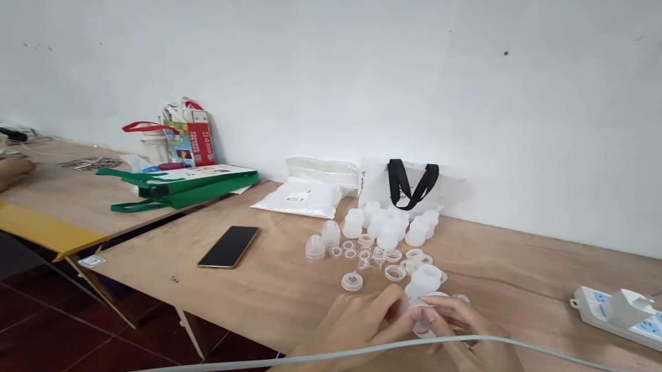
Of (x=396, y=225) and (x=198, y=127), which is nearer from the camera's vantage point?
(x=396, y=225)

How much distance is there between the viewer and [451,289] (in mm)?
440

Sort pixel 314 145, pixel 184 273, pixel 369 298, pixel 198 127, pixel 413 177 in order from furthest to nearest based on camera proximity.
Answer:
1. pixel 198 127
2. pixel 314 145
3. pixel 413 177
4. pixel 184 273
5. pixel 369 298

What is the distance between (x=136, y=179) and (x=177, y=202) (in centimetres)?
13.5

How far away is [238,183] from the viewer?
0.893m

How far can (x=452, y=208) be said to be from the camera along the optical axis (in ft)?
2.482

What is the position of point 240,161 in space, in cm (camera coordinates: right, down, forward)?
(-37.6, -13.3, 100.1)

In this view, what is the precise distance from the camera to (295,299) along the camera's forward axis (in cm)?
42.5

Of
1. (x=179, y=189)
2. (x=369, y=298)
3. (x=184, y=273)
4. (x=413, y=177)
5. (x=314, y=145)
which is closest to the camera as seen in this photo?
(x=369, y=298)

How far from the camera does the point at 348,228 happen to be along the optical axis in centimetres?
60.6

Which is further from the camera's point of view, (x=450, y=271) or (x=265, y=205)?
(x=265, y=205)

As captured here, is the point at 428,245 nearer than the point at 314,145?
Yes

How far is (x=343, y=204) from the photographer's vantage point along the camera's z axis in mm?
797

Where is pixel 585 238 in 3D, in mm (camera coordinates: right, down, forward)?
(757, 208, 617)

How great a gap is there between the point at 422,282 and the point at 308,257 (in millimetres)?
255

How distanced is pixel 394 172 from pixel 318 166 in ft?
1.172

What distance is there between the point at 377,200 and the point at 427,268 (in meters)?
0.284

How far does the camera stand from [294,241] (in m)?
0.588

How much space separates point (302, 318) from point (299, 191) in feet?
1.600

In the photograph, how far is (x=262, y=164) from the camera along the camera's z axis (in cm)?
96.9

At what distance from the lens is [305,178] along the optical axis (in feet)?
2.978

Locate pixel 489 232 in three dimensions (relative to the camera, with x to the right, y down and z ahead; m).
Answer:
(0.503, 0.194, 0.682)

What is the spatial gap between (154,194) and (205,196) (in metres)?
0.173
